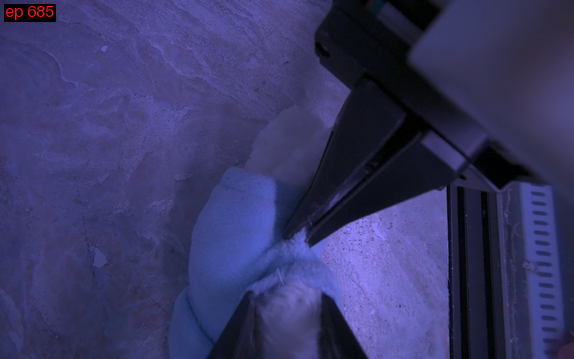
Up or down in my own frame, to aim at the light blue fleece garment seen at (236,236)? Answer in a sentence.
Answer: To aim directly at the light blue fleece garment seen at (236,236), the end effector must shift, in its own camera frame, up.
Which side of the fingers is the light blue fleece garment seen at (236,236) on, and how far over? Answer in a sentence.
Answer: To line the gripper up with the light blue fleece garment seen at (236,236), it needs to move 1.0 in to the left.
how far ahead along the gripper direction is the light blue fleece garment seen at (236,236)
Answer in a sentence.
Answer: The light blue fleece garment seen at (236,236) lies ahead of the gripper tips, along the gripper axis, by 1.1 in.
